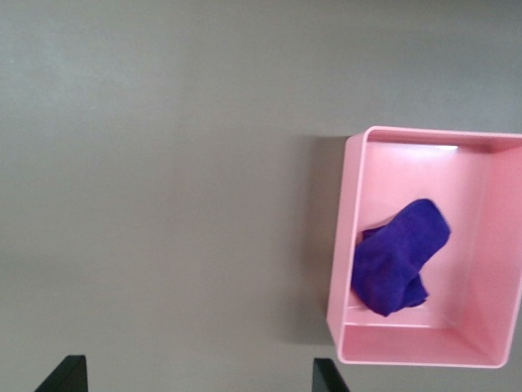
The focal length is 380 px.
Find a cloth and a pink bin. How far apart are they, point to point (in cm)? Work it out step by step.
Cloth: at (397, 255), depth ≈ 56.2 cm
Pink bin: at (346, 235), depth ≈ 53.2 cm
Offset in the image plane ≈ 9.1 cm
Depth offset = 56.2 - 53.2 = 3.0 cm
Distance = sqrt(offset in the image plane^2 + depth offset^2) = sqrt(9.1^2 + 3.0^2) = 9.6 cm
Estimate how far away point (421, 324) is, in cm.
62.5
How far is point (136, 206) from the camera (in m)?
0.581
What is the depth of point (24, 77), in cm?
54.2
